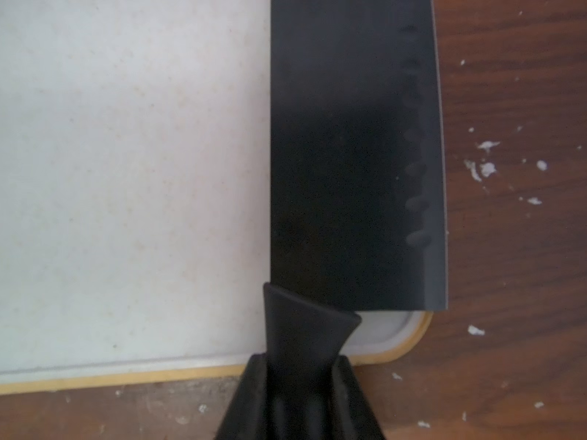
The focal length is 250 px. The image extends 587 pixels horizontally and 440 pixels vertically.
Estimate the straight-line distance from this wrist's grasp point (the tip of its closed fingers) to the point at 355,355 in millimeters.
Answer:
30

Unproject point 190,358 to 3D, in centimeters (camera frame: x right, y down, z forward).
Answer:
(-4.5, 5.6, 10.5)

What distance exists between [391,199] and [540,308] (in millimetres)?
88

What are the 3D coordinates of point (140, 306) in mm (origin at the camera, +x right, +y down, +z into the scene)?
(-67, 35, 106)

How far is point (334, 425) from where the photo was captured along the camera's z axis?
0.204ft

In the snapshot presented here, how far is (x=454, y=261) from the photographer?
114 mm

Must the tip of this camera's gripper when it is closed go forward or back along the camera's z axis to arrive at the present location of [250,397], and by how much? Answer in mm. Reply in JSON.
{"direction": "back", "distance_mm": 33}

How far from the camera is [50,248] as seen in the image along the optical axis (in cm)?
10.6

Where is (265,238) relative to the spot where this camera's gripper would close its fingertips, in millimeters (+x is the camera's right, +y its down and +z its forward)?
(-10, -43, 13)

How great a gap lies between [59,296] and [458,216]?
18.0 cm

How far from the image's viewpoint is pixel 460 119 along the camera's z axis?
0.377 ft

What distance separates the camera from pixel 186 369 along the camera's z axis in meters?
0.105

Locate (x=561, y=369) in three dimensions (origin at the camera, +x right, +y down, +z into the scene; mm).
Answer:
(120, 63, 114)

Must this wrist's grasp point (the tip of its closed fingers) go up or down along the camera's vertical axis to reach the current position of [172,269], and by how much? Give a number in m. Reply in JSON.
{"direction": "up", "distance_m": 0.030}

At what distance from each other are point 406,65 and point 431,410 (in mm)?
138

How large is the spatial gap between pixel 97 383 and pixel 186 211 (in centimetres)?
7.9

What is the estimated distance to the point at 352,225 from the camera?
95mm

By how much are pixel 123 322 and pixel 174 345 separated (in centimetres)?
2.5

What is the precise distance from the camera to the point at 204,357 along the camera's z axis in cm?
10.6

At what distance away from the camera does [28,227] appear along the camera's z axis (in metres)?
0.106

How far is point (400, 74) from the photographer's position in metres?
0.098

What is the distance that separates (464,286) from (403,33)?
0.104m
